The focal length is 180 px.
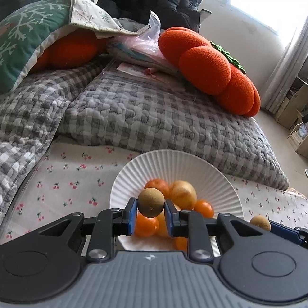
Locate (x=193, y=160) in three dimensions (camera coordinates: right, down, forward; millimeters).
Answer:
(70, 11, 309)

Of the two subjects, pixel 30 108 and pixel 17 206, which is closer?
pixel 17 206

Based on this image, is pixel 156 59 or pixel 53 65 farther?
pixel 156 59

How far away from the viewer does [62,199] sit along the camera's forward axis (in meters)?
0.236

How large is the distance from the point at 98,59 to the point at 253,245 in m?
0.618

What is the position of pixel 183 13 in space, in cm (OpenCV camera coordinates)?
(16.2, -75.7, 71.7)

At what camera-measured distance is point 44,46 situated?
0.278 m

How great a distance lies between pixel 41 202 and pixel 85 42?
16.00 inches

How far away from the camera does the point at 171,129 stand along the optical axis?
0.332m

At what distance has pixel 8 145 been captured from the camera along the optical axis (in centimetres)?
22.3

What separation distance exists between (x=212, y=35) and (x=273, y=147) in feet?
4.723

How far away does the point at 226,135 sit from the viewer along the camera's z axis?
1.186 feet

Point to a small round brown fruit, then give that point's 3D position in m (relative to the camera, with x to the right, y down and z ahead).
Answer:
(151, 202), at (-0.002, 0.038, 0.137)

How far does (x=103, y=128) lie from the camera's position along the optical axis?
31.0cm

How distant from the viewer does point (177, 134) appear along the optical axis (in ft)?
1.096

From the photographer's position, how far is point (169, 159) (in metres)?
0.300

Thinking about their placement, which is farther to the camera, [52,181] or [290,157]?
[290,157]

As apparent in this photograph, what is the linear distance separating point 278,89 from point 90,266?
244.0 cm
